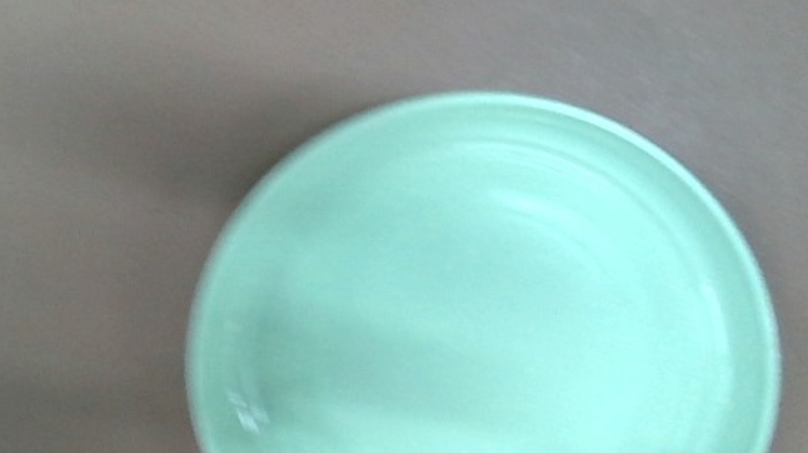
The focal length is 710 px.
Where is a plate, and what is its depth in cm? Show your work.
Pixel: (481, 301)
Edges: (210, 259), (774, 419)
Size in pixels = sqrt((774 - 210)^2 + (419 - 259)^2) = 586 px
Actual size ≈ 19.6 cm
Distance = focal length * actual size / size in pixels = 710 * 19.6 / 586 = 23.7 cm
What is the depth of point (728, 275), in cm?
23.3
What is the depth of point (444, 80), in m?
0.243
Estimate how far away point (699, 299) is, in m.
0.243
